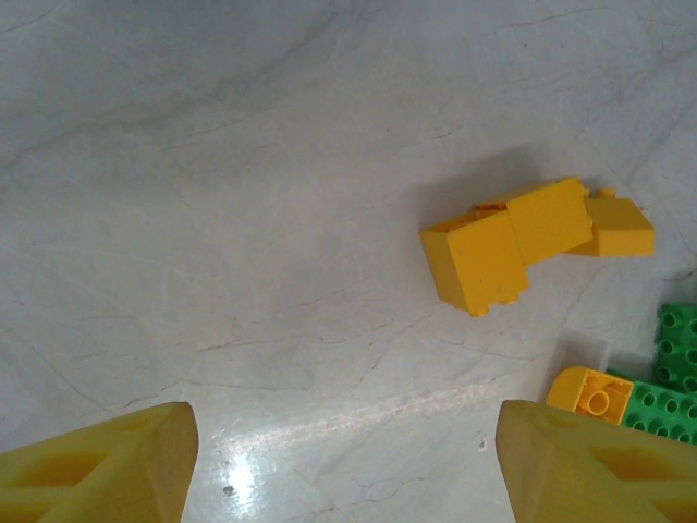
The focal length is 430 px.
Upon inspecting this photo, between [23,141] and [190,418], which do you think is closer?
[190,418]

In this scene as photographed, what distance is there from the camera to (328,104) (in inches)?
7.87

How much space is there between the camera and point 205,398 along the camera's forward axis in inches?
7.95

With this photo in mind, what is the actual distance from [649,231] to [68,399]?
28.3cm

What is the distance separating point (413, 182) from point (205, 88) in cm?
10.6

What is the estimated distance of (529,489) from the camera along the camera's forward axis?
0.078m

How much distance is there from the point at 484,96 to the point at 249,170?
4.83 inches

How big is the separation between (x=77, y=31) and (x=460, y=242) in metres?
0.184

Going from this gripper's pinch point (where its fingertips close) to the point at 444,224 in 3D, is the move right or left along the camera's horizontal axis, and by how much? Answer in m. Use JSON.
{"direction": "right", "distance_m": 0.049}

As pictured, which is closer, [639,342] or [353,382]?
[353,382]

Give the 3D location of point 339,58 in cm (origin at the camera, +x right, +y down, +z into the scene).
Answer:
(-0.1, -9.5, 19.9)

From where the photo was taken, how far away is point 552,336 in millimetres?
237

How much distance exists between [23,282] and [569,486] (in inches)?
8.24

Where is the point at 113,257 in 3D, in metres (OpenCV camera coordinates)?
(-0.101, -0.002, 0.188)

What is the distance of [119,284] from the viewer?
0.189 meters

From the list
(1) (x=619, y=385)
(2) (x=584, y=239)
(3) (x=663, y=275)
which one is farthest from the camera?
(3) (x=663, y=275)

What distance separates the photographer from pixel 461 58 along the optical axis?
210mm

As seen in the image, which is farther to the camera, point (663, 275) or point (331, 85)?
point (663, 275)

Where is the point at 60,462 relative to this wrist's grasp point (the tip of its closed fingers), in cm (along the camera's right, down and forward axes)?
(-4.7, -0.2, -2.3)

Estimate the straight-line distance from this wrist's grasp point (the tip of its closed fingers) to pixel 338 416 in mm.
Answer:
130

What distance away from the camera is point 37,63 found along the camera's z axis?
17.5 centimetres

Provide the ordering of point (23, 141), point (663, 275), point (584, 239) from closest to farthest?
point (23, 141)
point (584, 239)
point (663, 275)

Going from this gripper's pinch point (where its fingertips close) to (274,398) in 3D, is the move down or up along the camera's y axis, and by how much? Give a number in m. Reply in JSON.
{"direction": "down", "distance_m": 0.031}

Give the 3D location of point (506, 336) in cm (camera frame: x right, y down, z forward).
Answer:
(8.9, 4.0, 23.1)

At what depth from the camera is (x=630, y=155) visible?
9.25 inches

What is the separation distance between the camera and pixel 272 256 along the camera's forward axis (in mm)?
202

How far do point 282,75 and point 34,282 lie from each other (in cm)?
14.2
